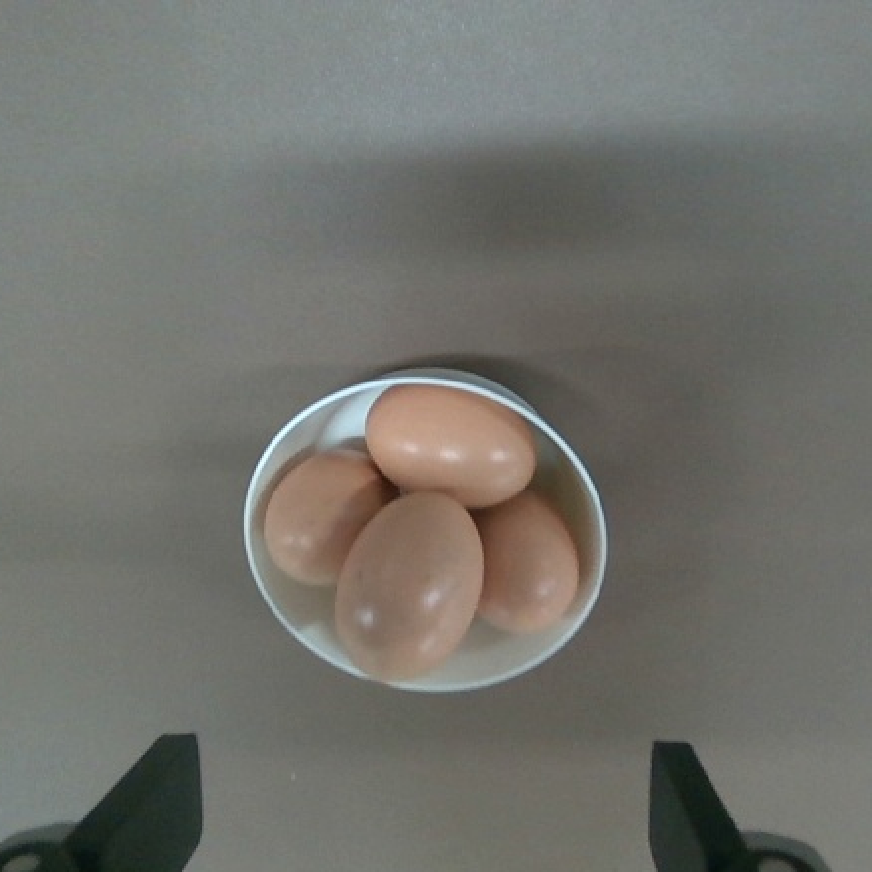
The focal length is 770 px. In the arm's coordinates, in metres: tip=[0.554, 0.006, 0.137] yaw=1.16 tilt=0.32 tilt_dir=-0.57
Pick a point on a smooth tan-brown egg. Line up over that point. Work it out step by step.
Smooth tan-brown egg: at (528, 545)
Going straight down, the gripper lands at: (459, 553)
Error right in the image ≈ 0.022 m
Error up in the image ≈ -0.003 m
Image right, in the arm's axes = (cos(yaw), sin(yaw)) = (cos(1.16), sin(1.16)) = (0.399, 0.917)
Image up, in the arm's axes = (-sin(yaw), cos(yaw)) = (-0.917, 0.399)
Move = error right · image right + error up · image up = 0.022 · (0.399, 0.917) + (-0.003) · (-0.917, 0.399) = (0.012, 0.019) m
New position = tip + move = (0.554, 0.006) + (0.012, 0.019) = (0.566, 0.025) m
Length of the move = √(0.012² + 0.019²) = 0.022 m
Lined up before moving (within 0.02 m)? 0.022 ≥ 0.02, so no
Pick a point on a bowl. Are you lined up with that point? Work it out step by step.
Bowl: at (488, 658)
Going straight down, the gripper lands at: (459, 553)
Error right in the image ≈ 0.009 m
Error up in the image ≈ -0.053 m
Image right, in the arm's axes = (cos(yaw), sin(yaw)) = (cos(1.16), sin(1.16)) = (0.399, 0.917)
Image up, in the arm's axes = (-sin(yaw), cos(yaw)) = (-0.917, 0.399)
Move = error right · image right + error up · image up = 0.009 · (0.399, 0.917) + (-0.053) · (-0.917, 0.399) = (0.052, -0.013) m
New position = tip + move = (0.554, 0.006) + (0.052, -0.013) = (0.606, -0.007) m
Length of the move = √(0.052² + (-0.013)²) = 0.054 m
Lined up (within 0.02 m)? 0.054 ≥ 0.02, so no
